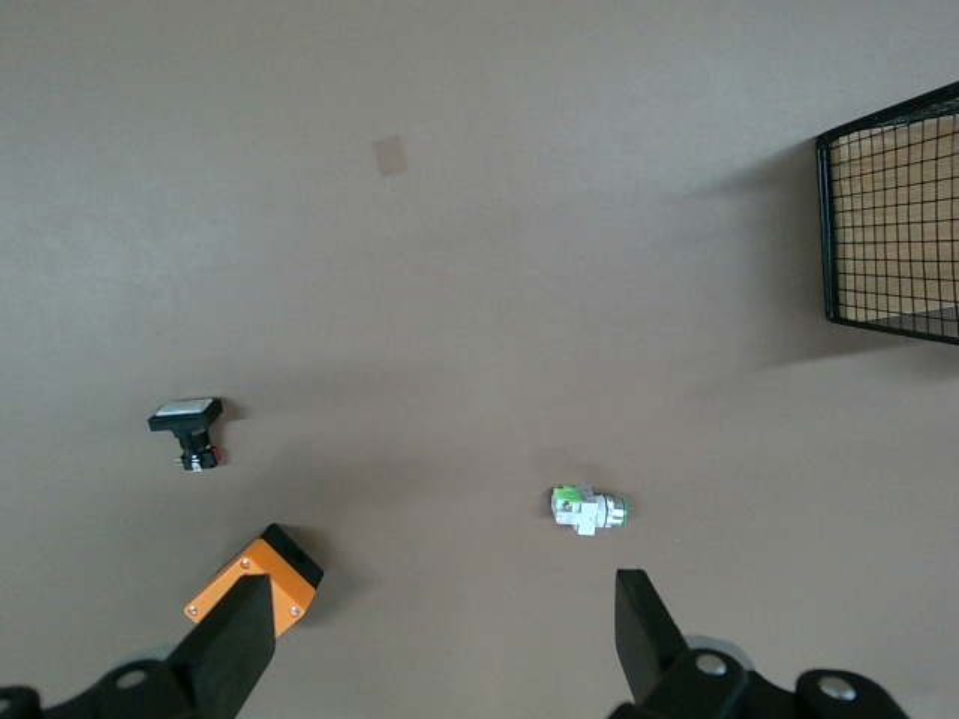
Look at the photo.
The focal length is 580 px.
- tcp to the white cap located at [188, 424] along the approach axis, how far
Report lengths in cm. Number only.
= 31.7
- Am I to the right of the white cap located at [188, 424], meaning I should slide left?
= Yes
